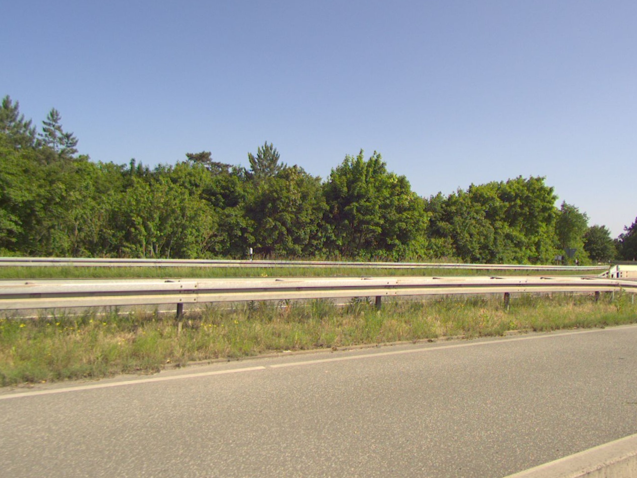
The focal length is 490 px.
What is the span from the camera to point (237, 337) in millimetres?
6825

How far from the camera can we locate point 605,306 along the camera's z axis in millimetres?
12017

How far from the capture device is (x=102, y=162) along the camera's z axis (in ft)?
181

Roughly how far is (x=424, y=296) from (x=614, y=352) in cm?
478

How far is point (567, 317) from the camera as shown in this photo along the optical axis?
10.7 metres

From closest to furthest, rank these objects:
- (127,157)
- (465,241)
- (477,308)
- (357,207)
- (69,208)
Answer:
(477,308), (69,208), (357,207), (465,241), (127,157)

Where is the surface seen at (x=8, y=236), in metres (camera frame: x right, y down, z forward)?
(-15.65, -0.11, 23.98)

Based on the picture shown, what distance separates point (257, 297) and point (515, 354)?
4.75 meters

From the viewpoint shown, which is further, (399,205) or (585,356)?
(399,205)

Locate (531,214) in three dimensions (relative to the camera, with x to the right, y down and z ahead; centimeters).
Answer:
(2086, -229, 4894)

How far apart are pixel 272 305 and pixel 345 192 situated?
25.9 meters

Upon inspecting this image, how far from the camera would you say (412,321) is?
28.4 ft

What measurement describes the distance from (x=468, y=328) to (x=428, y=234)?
32341mm

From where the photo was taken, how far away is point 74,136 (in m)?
37.5

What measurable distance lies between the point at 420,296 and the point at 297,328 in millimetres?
3523

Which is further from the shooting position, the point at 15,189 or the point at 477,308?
the point at 15,189

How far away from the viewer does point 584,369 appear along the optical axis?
6389mm

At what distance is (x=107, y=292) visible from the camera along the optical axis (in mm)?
6599

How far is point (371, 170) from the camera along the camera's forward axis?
35764 millimetres

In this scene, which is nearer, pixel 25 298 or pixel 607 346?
pixel 25 298

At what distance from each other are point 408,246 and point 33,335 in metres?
32.9

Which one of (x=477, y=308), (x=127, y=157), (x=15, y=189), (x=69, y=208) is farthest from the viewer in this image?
(x=127, y=157)

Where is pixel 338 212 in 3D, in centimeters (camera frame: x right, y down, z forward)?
(139, -177, 3502)
